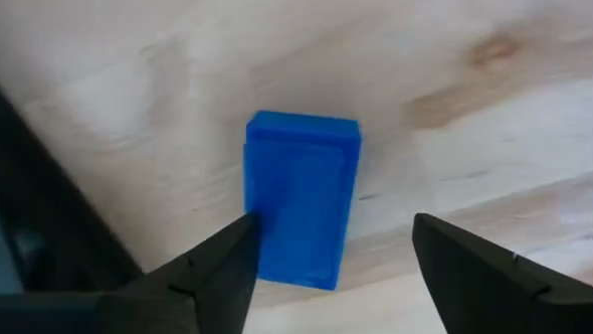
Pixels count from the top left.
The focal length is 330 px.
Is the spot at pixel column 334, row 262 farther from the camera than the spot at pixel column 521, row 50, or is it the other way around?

spot at pixel column 334, row 262

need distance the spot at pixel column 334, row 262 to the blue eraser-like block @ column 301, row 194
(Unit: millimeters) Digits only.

29

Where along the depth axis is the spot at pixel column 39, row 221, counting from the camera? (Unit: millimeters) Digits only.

117

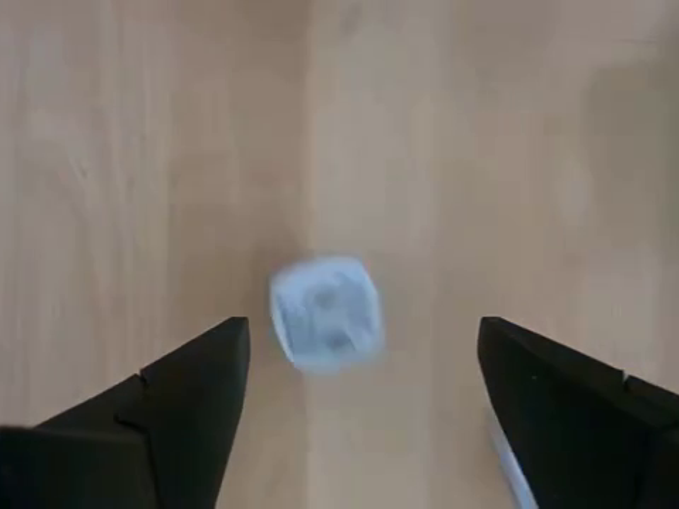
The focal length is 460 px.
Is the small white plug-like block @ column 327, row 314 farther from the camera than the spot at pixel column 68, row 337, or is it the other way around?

spot at pixel column 68, row 337

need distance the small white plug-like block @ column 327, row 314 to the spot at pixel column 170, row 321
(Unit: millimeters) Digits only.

59

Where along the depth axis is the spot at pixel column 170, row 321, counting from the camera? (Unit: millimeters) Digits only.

145

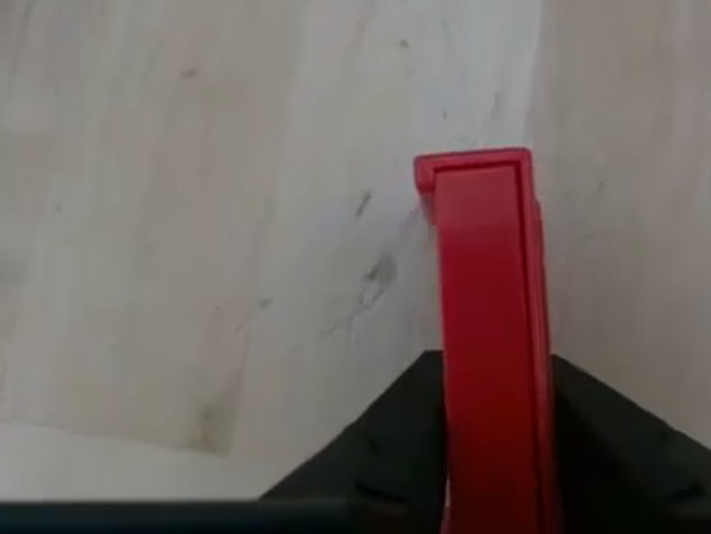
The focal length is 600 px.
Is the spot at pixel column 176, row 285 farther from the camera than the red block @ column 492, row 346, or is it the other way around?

spot at pixel column 176, row 285

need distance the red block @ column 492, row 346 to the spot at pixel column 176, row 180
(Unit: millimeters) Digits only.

75

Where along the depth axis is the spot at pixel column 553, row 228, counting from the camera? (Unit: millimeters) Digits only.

111

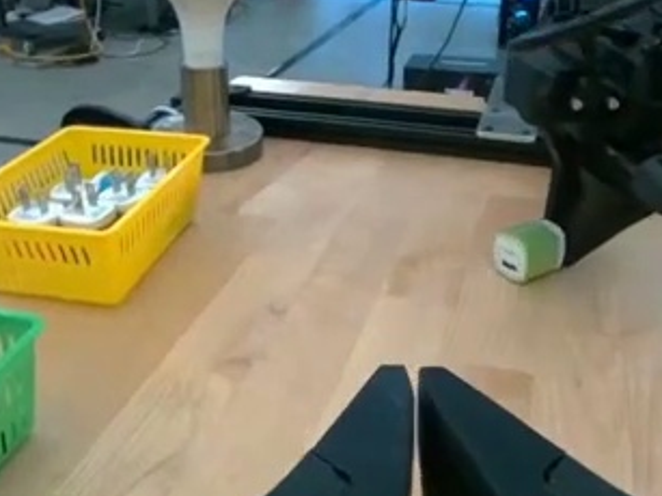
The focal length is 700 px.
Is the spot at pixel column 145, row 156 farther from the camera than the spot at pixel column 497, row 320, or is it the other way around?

spot at pixel column 145, row 156

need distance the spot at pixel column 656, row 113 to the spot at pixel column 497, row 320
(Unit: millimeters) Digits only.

140

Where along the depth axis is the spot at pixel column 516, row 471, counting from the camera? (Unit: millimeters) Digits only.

70

